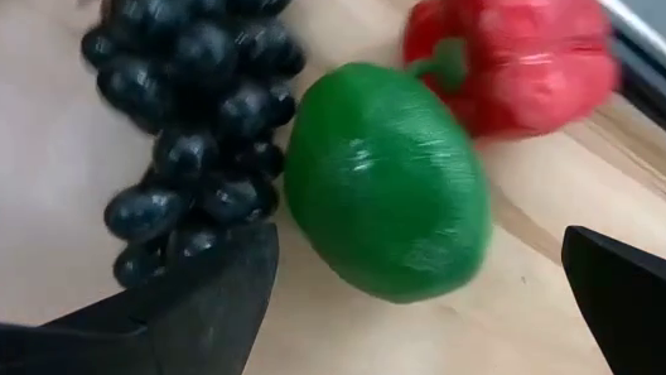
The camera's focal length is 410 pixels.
To reach the red pepper at 516,41, which way would the green pepper at 389,197 need to slide across the image, right or left?
A: left
B: right
Answer:
B
What vertical direction in the picture is the red pepper at 516,41 from the green pepper at 389,197, up or down?
A: down
B: up
Answer:
B
